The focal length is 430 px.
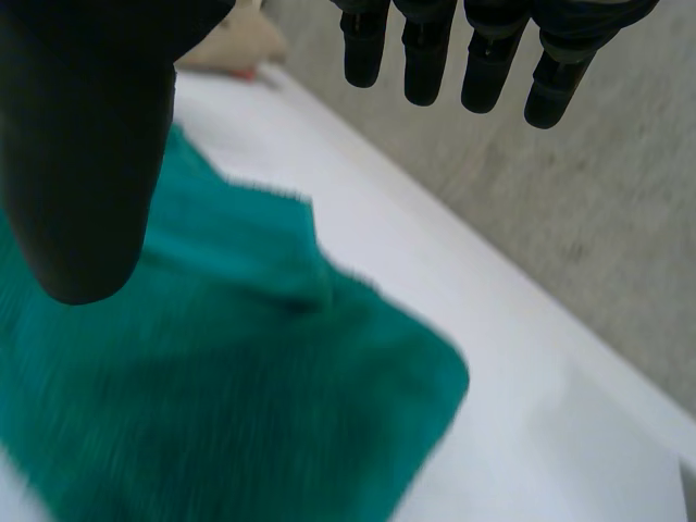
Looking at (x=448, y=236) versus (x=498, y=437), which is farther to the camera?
(x=448, y=236)

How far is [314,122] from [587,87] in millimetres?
404

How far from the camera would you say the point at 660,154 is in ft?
1.766

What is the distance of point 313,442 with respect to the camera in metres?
0.202

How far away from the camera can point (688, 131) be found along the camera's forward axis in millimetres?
521

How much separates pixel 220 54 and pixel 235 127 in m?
0.150

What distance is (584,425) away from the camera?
1.213 ft

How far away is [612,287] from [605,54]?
12.26 inches

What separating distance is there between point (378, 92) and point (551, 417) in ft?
1.970

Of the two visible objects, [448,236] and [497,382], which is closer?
[497,382]

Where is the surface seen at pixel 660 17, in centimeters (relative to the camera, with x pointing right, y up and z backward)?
(39.4, 29.8, -52.9)

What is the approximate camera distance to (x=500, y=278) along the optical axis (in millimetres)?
599

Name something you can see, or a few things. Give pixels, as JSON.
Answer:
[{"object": "towel", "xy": [219, 390]}]

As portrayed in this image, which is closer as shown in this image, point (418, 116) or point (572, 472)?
point (572, 472)

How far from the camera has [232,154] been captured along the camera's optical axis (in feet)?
1.394

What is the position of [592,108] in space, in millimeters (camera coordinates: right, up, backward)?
(337, 203, -577)

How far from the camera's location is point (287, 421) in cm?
20.5

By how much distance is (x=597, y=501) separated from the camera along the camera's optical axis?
0.951 feet
